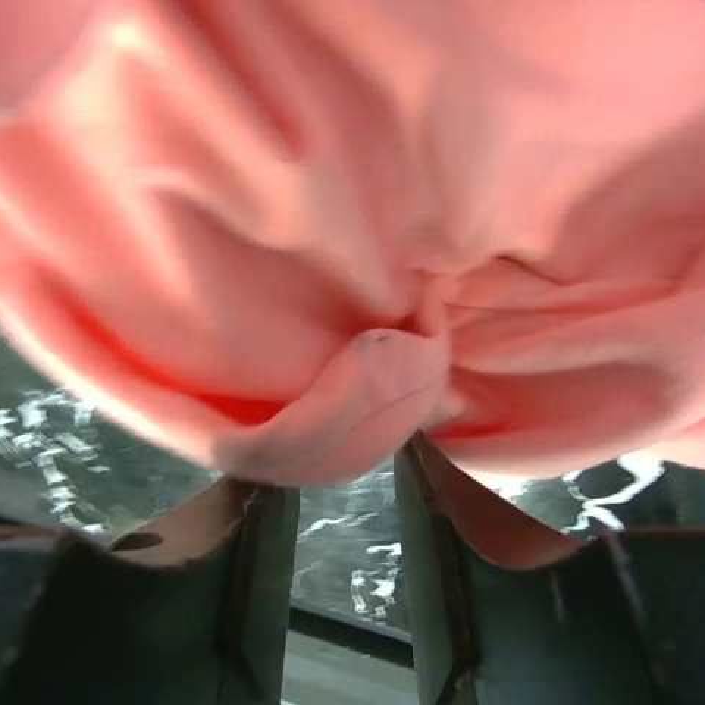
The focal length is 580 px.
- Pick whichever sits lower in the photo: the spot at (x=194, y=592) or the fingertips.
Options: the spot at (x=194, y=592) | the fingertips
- the spot at (x=194, y=592)
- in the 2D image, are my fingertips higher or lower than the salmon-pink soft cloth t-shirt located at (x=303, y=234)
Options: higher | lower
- lower
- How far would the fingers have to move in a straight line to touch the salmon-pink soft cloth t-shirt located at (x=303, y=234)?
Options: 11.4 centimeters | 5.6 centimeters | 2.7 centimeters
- 5.6 centimeters
